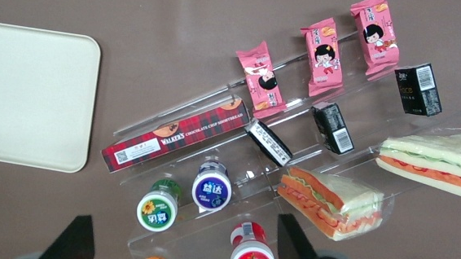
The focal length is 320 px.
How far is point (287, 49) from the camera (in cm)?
58.4
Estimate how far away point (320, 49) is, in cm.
51.4
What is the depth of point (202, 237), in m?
0.59
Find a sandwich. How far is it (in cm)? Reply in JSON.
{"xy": [339, 204], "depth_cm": 34.3}
